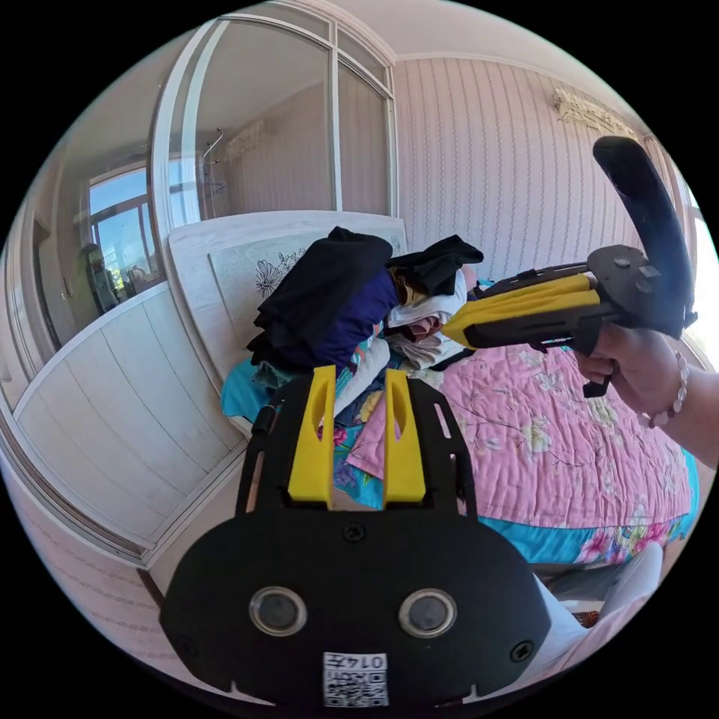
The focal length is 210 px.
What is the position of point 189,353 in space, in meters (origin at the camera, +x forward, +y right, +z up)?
(0.742, -0.769, 0.061)

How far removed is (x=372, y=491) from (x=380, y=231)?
1831 millimetres

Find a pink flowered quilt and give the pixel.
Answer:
(555, 435)

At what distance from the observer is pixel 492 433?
519mm

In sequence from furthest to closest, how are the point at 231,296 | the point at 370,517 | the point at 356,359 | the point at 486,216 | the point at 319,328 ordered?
the point at 486,216
the point at 231,296
the point at 356,359
the point at 319,328
the point at 370,517

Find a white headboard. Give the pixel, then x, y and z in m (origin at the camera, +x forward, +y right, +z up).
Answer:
(224, 262), at (0.619, -0.511, 0.387)

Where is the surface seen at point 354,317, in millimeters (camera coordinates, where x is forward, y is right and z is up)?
(461, -18, 112)

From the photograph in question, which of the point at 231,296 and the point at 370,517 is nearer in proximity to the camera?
the point at 370,517

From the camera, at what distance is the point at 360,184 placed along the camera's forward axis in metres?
1.896

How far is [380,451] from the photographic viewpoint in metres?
0.513

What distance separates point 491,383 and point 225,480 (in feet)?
5.113

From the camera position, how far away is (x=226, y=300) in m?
0.681

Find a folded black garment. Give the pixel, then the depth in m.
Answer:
(329, 281), 0.449 m

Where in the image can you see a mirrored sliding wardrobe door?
(112, 374)

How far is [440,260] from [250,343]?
1.938 ft

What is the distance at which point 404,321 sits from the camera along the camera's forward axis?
0.608 metres

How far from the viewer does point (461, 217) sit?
163.6cm

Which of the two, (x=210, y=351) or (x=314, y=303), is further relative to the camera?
(x=210, y=351)

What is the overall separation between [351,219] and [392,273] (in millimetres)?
986

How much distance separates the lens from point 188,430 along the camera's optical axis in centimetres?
83.0

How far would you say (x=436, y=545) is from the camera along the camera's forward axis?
42 mm
